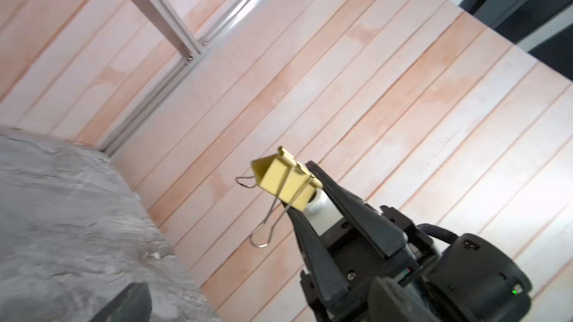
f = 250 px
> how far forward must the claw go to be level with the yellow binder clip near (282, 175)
about 7.4 cm
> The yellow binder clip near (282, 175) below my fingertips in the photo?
no
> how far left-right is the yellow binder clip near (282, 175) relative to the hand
right: 1.4 cm
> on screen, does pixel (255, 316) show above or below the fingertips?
below
